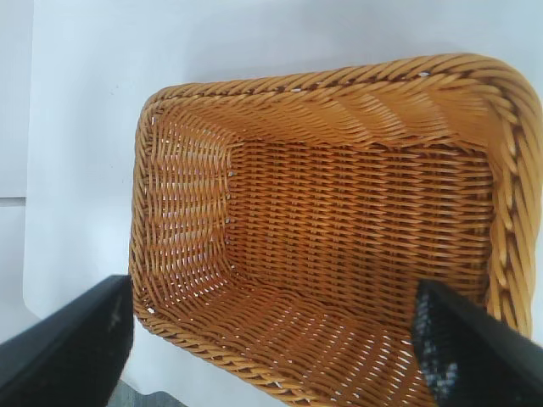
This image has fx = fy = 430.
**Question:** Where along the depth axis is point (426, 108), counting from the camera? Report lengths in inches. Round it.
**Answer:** That's 9 in.

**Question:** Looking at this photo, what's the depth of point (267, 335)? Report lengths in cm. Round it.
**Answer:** Estimated at 30 cm.

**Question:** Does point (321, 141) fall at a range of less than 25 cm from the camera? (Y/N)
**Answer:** N

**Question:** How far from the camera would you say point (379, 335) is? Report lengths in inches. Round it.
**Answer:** Depth: 11 in.

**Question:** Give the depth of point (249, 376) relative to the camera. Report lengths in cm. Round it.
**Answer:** Estimated at 26 cm.

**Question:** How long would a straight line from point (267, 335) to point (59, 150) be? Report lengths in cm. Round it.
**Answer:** It comes to 45 cm.

